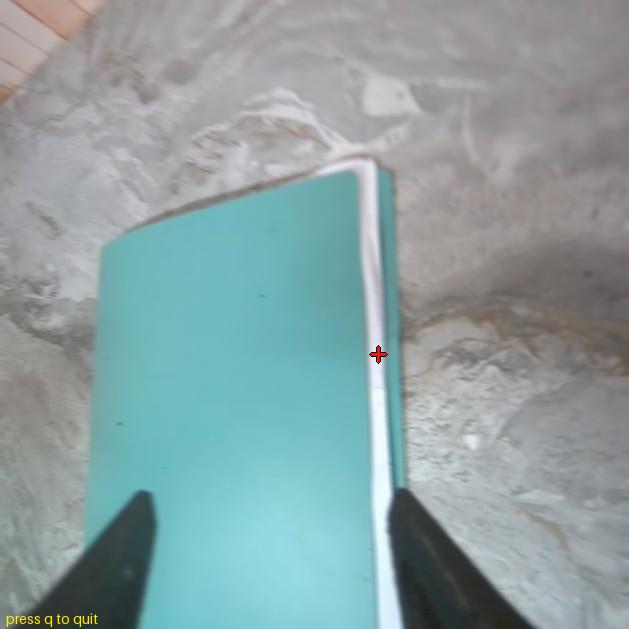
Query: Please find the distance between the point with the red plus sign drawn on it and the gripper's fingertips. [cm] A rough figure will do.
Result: 10cm.
